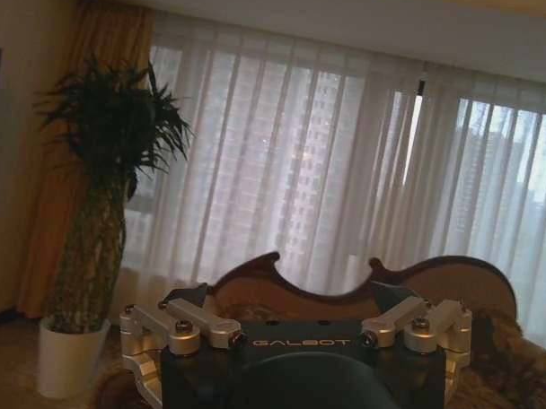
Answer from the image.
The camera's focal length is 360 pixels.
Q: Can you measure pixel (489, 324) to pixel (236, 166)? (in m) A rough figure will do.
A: 1.8
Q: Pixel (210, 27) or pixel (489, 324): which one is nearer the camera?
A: pixel (489, 324)
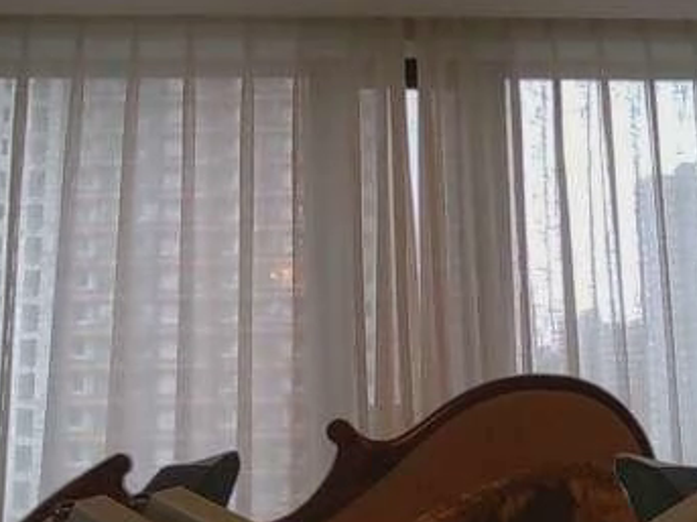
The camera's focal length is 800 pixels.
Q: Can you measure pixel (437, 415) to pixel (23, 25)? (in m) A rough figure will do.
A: 2.0
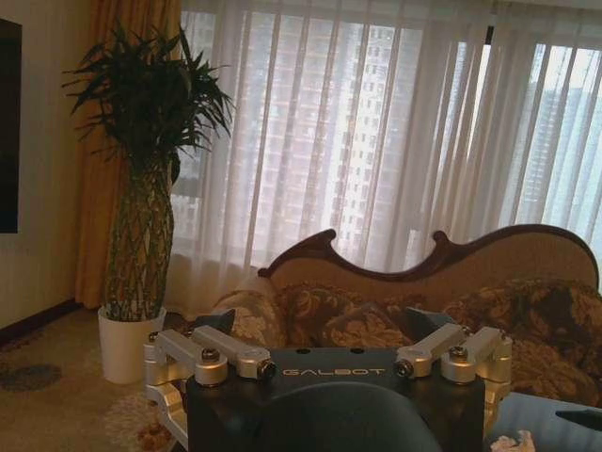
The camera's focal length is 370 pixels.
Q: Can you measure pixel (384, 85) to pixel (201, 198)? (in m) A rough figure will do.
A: 1.4
